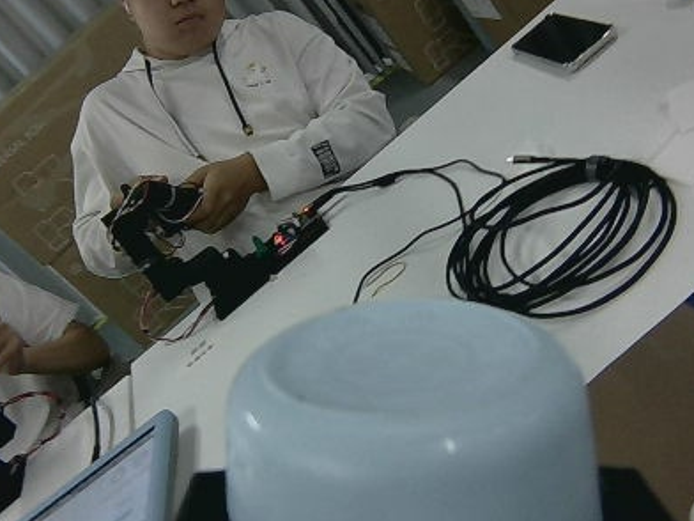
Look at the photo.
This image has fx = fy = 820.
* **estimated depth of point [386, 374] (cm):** 12.4
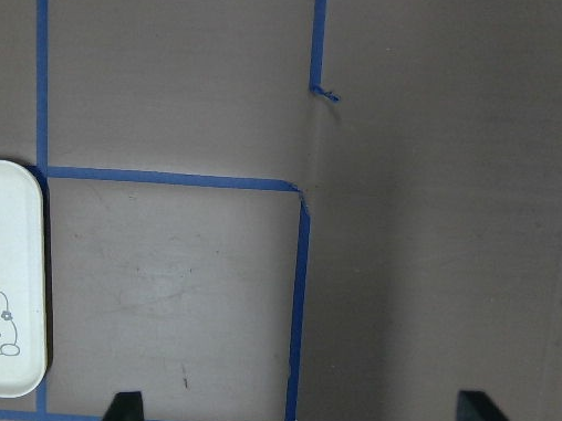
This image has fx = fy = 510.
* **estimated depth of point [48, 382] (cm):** 48.2
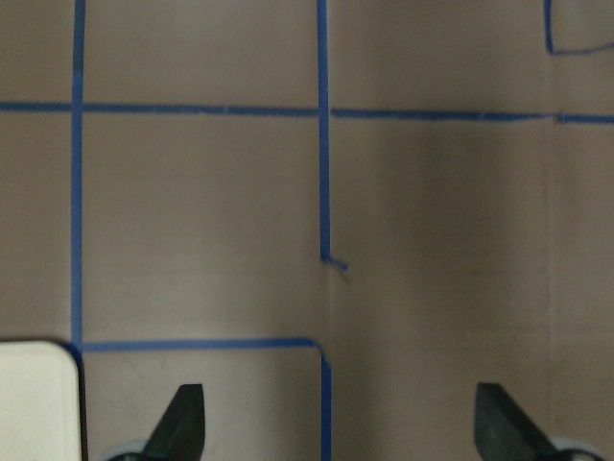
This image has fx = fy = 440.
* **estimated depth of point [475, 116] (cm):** 46.5
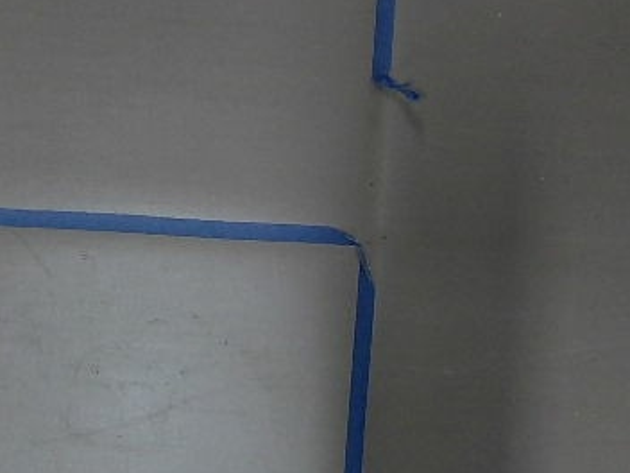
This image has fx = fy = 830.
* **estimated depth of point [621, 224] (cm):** 46.3
